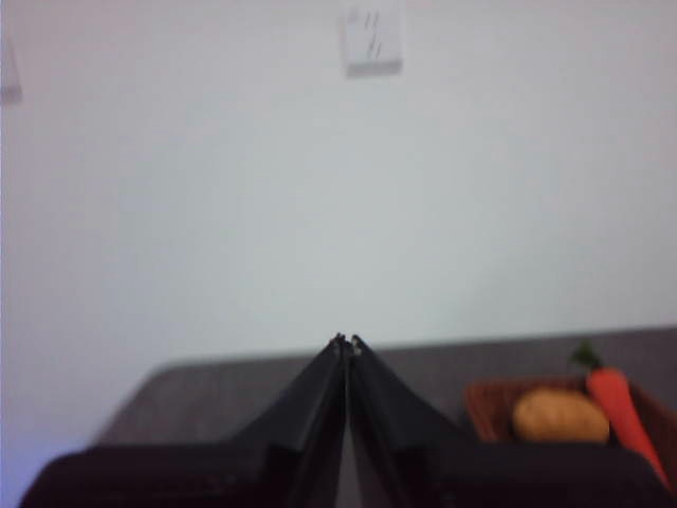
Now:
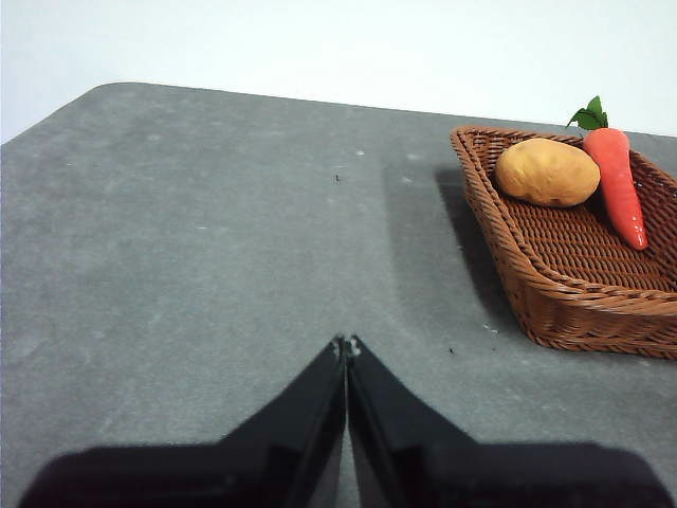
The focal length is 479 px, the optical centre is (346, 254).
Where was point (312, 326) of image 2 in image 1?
out of view
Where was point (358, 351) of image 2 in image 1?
on the gripper
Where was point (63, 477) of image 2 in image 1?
on the gripper
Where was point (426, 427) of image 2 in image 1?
on the gripper
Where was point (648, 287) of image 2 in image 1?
out of view
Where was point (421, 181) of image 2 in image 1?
hidden
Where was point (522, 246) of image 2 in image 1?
out of view
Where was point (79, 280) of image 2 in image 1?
out of view
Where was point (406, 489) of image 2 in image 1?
on the gripper
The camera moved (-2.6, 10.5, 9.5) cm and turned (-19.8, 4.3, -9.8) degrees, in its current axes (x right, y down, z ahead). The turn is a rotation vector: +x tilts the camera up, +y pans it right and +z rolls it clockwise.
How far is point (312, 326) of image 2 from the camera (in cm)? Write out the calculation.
In image 1: out of view, so can't triangulate
Depth by eye ≈ 30.7 cm
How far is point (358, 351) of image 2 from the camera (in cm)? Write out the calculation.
In image 1: it moves with the camera, so can't triangulate
Depth by eye ≈ 11.9 cm
